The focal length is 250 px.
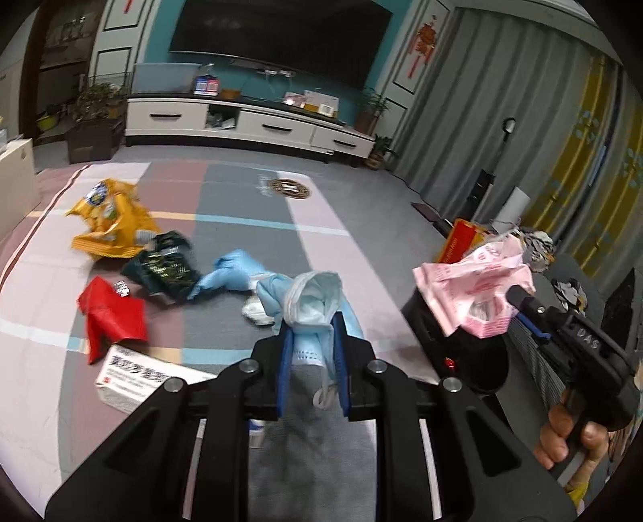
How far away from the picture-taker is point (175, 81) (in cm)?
118.6

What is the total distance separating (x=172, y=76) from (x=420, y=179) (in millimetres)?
2426

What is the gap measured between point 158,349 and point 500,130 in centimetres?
240.9

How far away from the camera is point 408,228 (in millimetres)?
1600

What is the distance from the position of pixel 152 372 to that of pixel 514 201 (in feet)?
6.38

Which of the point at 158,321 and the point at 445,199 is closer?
the point at 158,321

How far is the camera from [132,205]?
0.747ft

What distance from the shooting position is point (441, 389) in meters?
0.06

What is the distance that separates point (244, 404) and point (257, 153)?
192.0 cm

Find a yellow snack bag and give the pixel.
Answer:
(109,221)

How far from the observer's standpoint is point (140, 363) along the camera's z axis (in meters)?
0.14

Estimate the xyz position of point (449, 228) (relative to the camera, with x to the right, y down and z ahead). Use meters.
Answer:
(1.102, -0.234, 1.752)

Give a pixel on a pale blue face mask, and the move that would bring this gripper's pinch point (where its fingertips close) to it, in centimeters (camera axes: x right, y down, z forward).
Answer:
(312, 299), offset (0.0, -1.7, -2.4)

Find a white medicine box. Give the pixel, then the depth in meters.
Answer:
[133,382], 0.129 meters

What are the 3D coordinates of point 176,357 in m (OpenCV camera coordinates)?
(-0.118, 0.087, 0.179)

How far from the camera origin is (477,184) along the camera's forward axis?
4.790 feet

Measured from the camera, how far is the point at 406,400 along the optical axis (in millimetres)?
59

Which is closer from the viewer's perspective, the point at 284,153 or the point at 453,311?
the point at 453,311

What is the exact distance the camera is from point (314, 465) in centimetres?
14.6

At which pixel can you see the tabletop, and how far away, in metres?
[249, 201], 0.398 metres

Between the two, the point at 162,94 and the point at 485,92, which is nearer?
the point at 162,94
